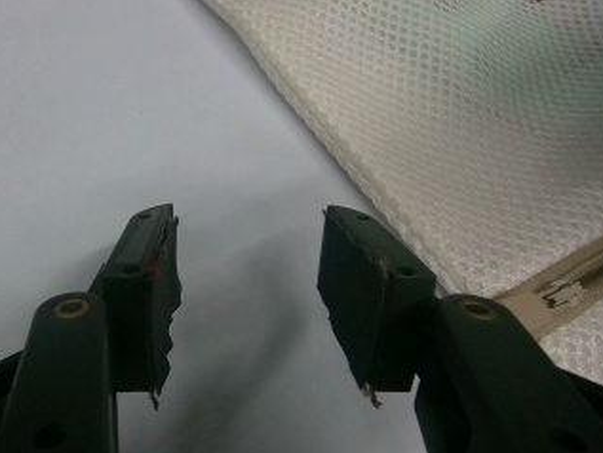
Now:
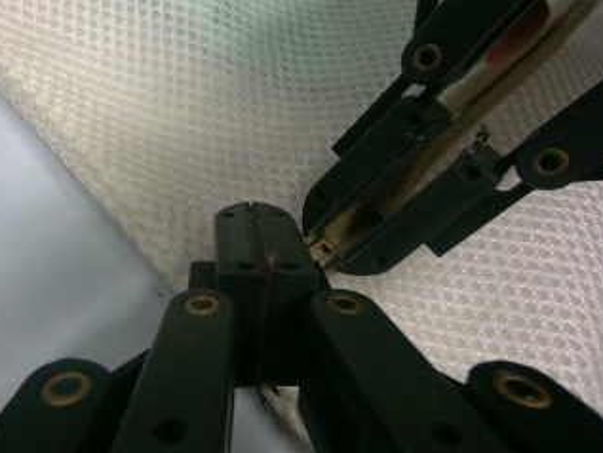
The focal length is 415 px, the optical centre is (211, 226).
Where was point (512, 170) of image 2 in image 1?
moved
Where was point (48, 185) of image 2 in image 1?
[329, 186]
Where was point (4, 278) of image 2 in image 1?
[301, 256]
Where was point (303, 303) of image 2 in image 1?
on the gripper
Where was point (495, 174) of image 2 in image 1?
moved
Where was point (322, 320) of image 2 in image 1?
on the gripper
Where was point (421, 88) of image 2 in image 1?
moved
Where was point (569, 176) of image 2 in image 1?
moved
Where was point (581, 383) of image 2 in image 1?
out of view
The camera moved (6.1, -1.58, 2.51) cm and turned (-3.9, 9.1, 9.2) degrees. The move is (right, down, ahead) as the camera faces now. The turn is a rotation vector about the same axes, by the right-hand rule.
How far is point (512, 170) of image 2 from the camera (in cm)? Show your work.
In image 1: it moved, so can't triangulate
Depth ≈ 8.7 cm
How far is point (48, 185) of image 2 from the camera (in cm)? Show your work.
In image 1: (329, 186)
Lens distortion: small
Without the rotation = (329, 186) rotated by (3.9, -9.1, -9.2) degrees = (251, 146)
Shift in x = 251 - 48 = 203 px
Pixels from centre = 251 - 211 = 40 px
Depth = (focal length · move right - pixels from centre · move ahead) / shift = (415 · 6.1 - 40 · 2.51) / 203 = (2531.5 - 100.4) / 203 = 2431.1 / 203 = 12.0 cm
